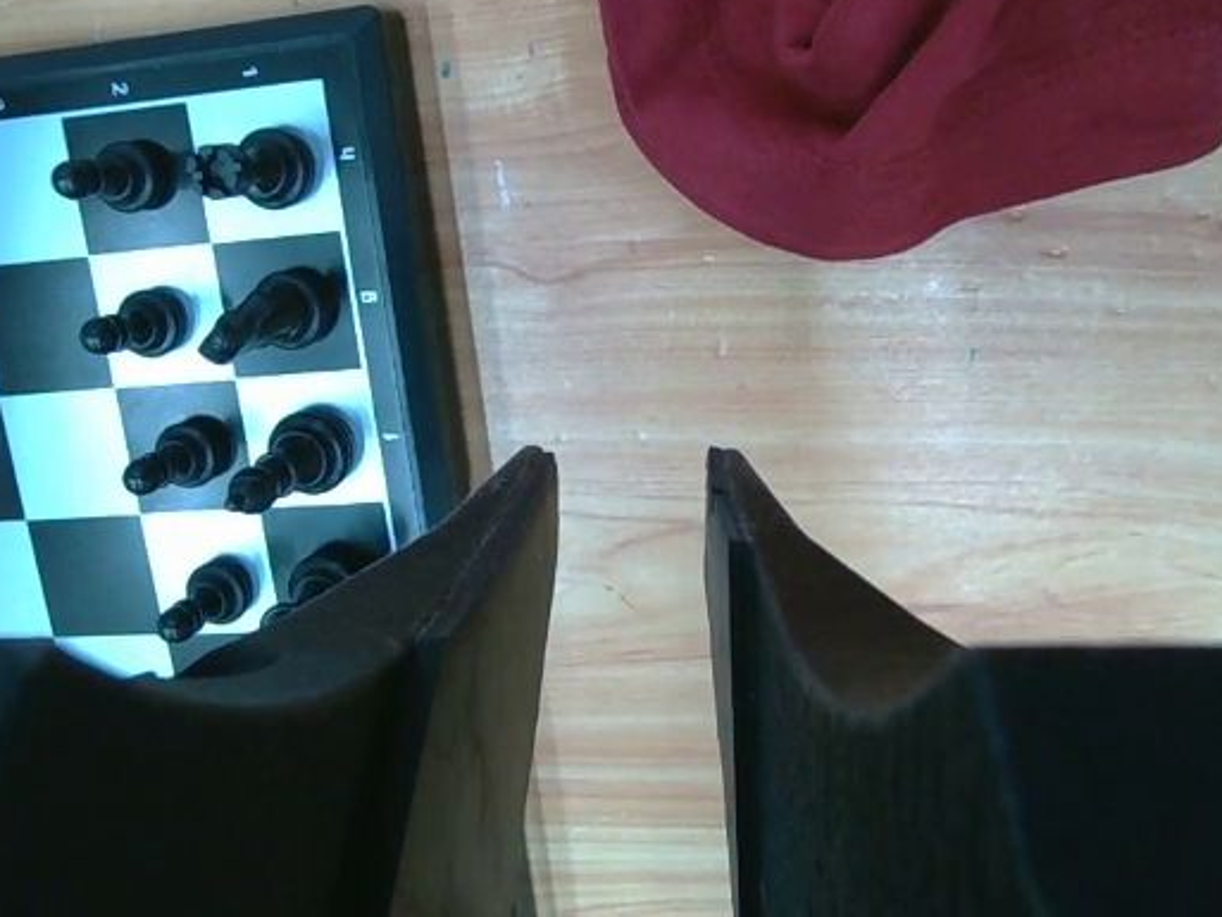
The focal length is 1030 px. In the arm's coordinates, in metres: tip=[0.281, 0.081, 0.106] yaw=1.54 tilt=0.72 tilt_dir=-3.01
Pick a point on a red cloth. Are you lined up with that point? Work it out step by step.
Red cloth: pixel (911, 36)
Where the gripper would land if lowered vertically: (700, 363)
Error right in the picture ≈ 0.042 m
Error up in the picture ≈ 0.067 m
Picture right, in the arm's axes = (cos(yaw), sin(yaw)) = (cos(1.54), sin(1.54)) = (0.031, 1.000)
Picture up, in the arm's axes = (-sin(yaw), cos(yaw)) = (-1.000, 0.031)
Move = error right · picture right + error up · picture up = 0.042 · (0.031, 1.000) + 0.067 · (-1.000, 0.031) = (-0.066, 0.044) m
Target = tip + move = (0.281, 0.081) + (-0.066, 0.044) = (0.215, 0.125) m
Distance to move = √((-0.066)² + 0.044²) = 0.079 m
Lined up (within 0.02 m)? 0.079 ≥ 0.02, so no
